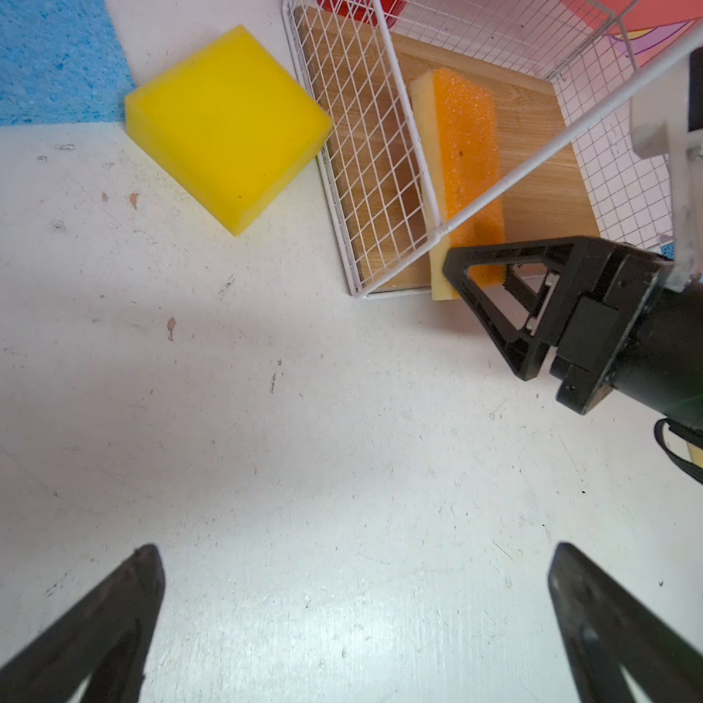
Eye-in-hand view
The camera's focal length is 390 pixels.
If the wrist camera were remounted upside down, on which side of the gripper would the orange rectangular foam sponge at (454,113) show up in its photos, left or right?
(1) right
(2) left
2
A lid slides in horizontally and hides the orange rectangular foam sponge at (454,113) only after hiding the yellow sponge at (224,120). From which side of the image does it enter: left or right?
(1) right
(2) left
2
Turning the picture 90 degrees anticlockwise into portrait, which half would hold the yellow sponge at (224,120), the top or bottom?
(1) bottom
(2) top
1
